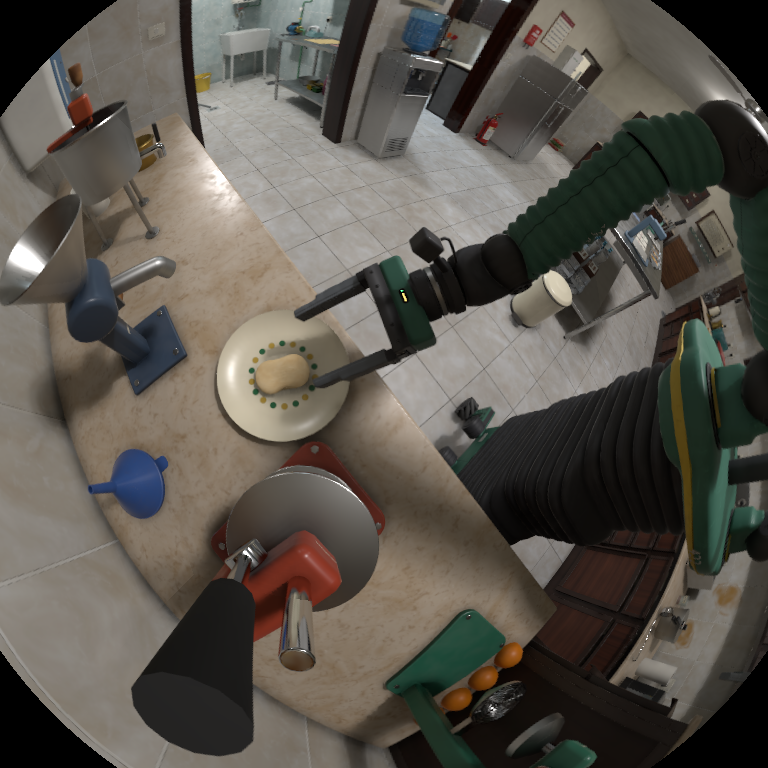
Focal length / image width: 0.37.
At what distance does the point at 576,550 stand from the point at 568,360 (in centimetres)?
137.0

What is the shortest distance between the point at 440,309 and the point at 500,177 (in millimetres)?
3084

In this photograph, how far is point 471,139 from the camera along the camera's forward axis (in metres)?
2.39

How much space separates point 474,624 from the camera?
375mm

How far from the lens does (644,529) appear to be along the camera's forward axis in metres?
0.38

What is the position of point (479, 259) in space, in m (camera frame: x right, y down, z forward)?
(0.107, -0.140, 0.283)

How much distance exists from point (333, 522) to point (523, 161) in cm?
434.4

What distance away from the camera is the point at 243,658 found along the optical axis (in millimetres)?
37

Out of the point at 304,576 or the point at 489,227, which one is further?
the point at 489,227

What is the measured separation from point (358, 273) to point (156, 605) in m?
0.61

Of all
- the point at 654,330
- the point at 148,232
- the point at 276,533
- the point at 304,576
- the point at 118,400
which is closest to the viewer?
the point at 304,576

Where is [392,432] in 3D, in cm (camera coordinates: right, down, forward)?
(1.4, 7.7, 44.4)

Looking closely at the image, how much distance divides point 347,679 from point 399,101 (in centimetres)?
271.8

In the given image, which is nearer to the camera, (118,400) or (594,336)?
(118,400)

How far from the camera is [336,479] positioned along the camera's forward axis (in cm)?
37.6

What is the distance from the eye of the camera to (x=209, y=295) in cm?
41.7

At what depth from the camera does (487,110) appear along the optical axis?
2098 millimetres

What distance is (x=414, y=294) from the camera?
0.29 meters

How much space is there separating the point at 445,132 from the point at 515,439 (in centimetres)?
341.2

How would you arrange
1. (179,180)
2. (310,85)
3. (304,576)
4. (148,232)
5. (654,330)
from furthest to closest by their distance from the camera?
1. (654,330)
2. (310,85)
3. (179,180)
4. (148,232)
5. (304,576)

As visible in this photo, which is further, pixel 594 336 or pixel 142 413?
pixel 594 336

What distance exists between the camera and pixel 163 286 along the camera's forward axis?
1.298ft

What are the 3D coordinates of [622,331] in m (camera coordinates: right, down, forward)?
(2.477, -0.545, 2.154)
